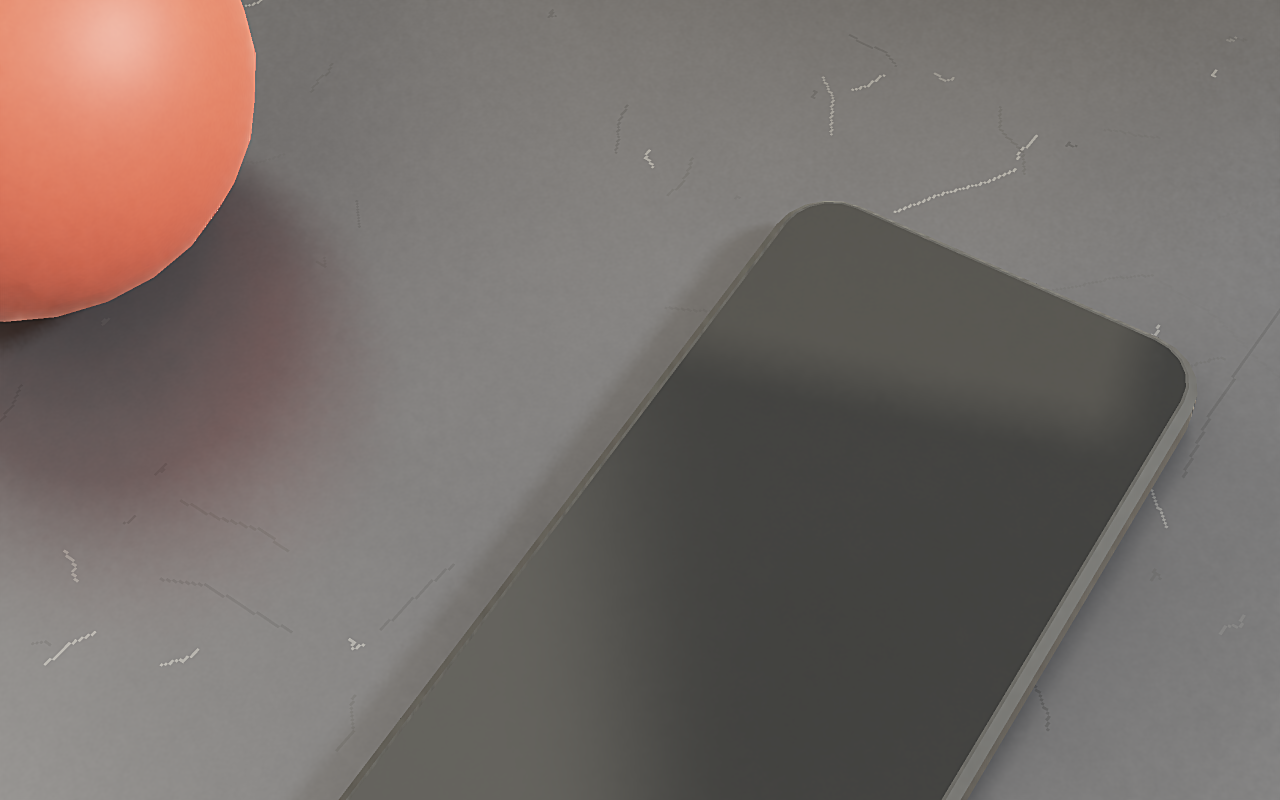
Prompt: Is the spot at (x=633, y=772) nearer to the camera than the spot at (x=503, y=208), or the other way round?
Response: the spot at (x=633, y=772)

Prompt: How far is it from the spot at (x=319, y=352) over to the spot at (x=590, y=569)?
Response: 6.6 cm

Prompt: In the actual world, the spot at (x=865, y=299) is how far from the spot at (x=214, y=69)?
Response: 10.8 cm

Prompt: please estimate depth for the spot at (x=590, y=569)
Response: 32.9 cm

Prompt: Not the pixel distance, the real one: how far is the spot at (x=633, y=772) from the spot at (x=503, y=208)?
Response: 11.3 cm

